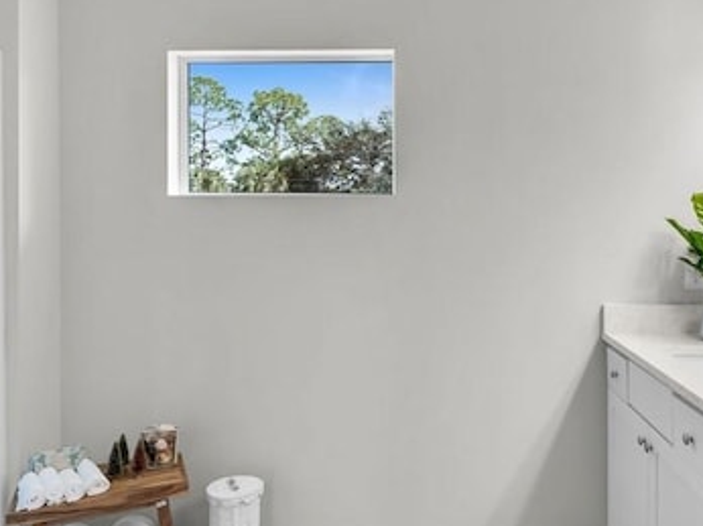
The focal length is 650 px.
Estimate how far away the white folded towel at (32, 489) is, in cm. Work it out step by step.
Endpoints: (31, 471), (31, 510)
True span: about 12.9 cm
Apparent span = 510 - 471 = 39 px
Depth = focal length * true span / apparent span = 650 * 12.9 / 39 = 215.0 cm
